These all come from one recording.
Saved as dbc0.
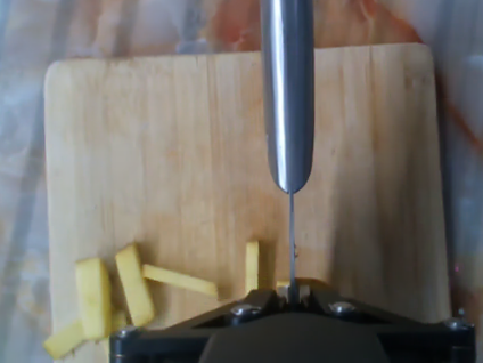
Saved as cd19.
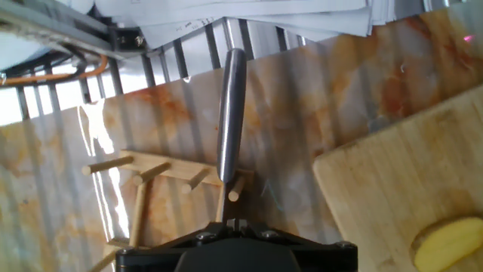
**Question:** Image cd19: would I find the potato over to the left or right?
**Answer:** right

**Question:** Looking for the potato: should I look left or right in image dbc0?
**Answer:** left

